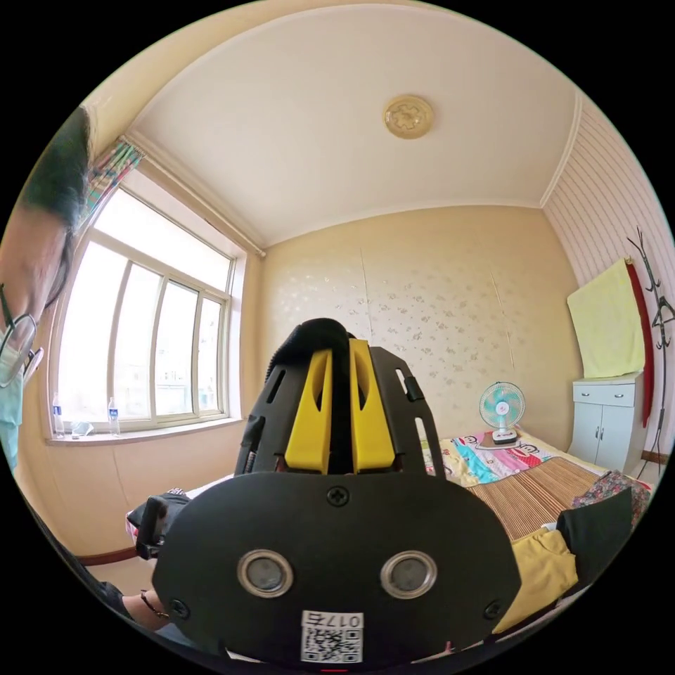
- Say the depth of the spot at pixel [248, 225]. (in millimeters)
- About 2336 mm.
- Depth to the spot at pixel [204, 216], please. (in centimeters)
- About 167 cm.
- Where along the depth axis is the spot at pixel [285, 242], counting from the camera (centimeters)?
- About 275 cm.
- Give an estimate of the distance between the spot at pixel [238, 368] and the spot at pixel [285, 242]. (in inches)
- About 78 in.
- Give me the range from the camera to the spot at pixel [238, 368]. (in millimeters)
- About 2232 mm.
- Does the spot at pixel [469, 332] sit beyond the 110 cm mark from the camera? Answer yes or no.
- Yes.
